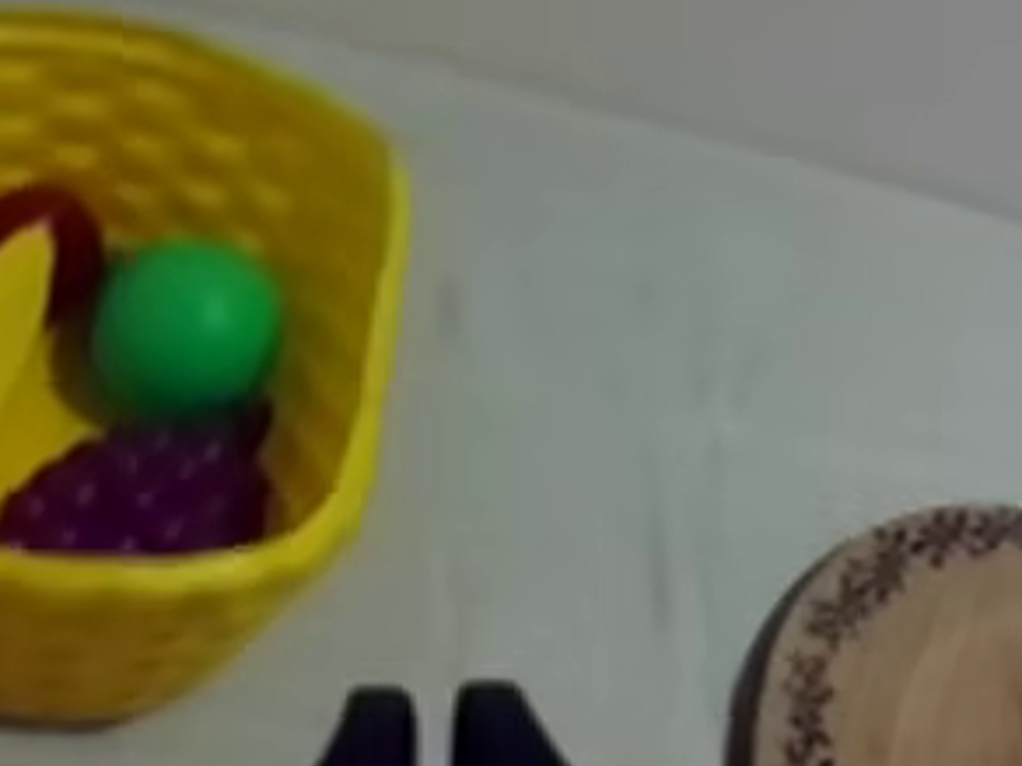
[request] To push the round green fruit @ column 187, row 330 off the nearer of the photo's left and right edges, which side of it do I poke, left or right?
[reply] right
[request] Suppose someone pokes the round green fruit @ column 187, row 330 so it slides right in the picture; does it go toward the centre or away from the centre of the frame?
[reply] toward the centre
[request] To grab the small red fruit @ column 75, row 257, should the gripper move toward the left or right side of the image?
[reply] left
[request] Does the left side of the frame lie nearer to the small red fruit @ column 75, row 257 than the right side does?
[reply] yes
